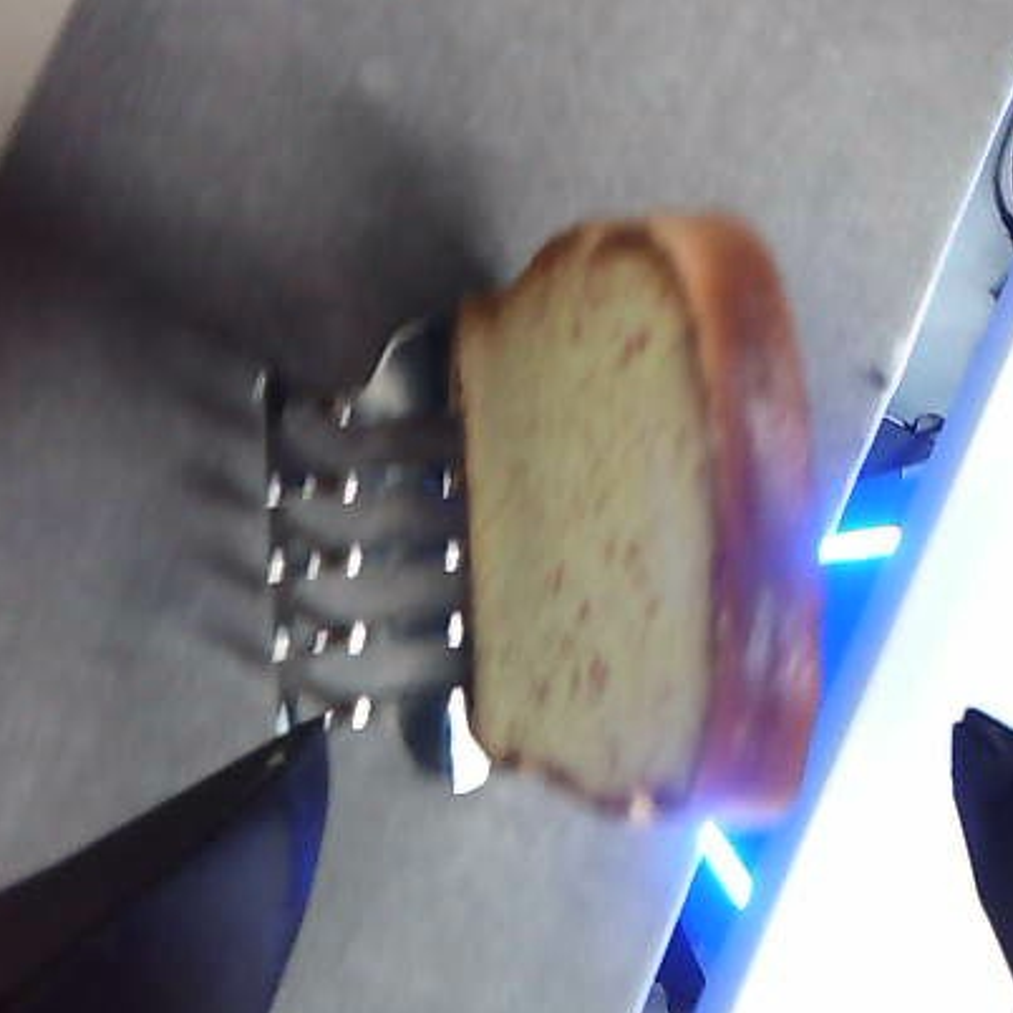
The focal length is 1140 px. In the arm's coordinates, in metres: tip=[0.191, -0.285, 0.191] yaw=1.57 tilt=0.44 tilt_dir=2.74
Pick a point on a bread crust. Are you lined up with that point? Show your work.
Bread crust: at (767, 588)
Where the gripper would land: (556, 692)
Error right in the picture ≈ 0.024 m
Error up in the picture ≈ 0.021 m
Picture right, in the arm's axes = (cos(yaw), sin(yaw)) = (cos(1.57), sin(1.57)) = (0.001, 1.000)
Picture up, in the arm's axes = (-sin(yaw), cos(yaw)) = (-1.000, 0.001)
Move = error right × picture right + error up × picture up = 0.024 × (0.001, 1.000) + 0.021 × (-1.000, 0.001) = (-0.021, 0.024) m
Target = tip + move = (0.191, -0.285) + (-0.021, 0.024) = (0.170, -0.261) m
Length of the move = √((-0.021)² + 0.024²) = 0.032 m
Lined up (within 0.02 m)? 0.032 ≥ 0.02, so no
